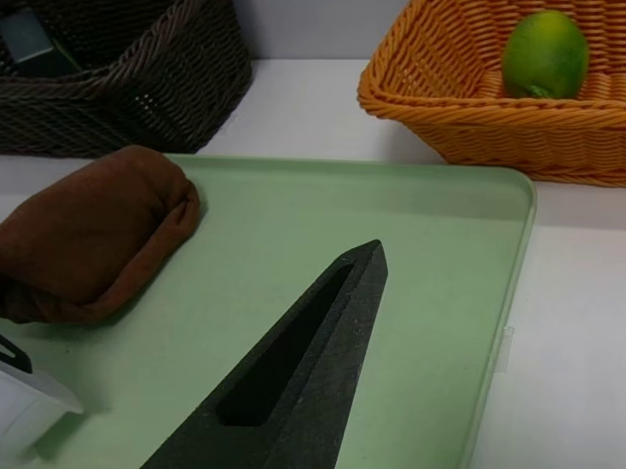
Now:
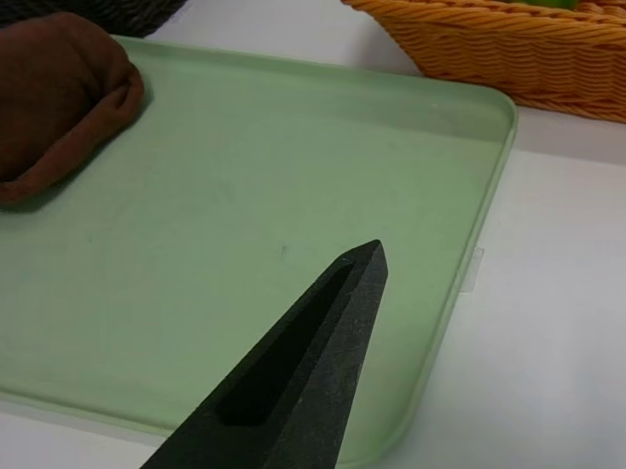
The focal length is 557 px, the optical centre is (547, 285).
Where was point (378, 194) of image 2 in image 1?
[413, 282]
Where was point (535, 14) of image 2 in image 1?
[542, 106]
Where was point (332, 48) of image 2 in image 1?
[362, 143]
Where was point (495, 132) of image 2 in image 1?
[517, 211]
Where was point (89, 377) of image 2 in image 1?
out of view
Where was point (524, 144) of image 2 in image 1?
[544, 219]
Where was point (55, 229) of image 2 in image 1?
[132, 341]
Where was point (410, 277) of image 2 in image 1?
[448, 361]
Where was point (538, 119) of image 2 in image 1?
[556, 192]
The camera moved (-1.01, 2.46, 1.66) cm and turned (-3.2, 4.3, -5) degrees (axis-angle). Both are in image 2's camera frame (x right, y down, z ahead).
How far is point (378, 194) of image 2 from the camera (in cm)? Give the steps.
In image 1: (413, 282)
Lens distortion: small
Without the rotation = (413, 282) rotated by (3.2, -4.3, 5) degrees = (370, 237)
Shift in y = 237 - 194 = 43 px
Pixels from centre = 237 - 285 = -48 px
Depth = (focal length × move down - pixels from centre × move ahead) / shift = (557 × 2.46 - (-48) × 1.66) / 43 = (1370.22 - (-79.68)) / 43 = 1449.9 / 43 = 33.7 cm
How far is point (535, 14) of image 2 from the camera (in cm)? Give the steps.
In image 1: (542, 106)
Lens distortion: small
Without the rotation = (542, 106) rotated by (3.2, -4.3, 5) degrees = (517, 69)
Shift in y = 69 - 14 = 55 px
Pixels from centre = 69 - 285 = -216 px
Depth = (focal length × move down - pixels from centre × move ahead) / shift = (557 × 2.46 - (-216) × 1.66) / 55 = (1370.22 - (-358.56)) / 55 = 1728.78 / 55 = 31.4 cm
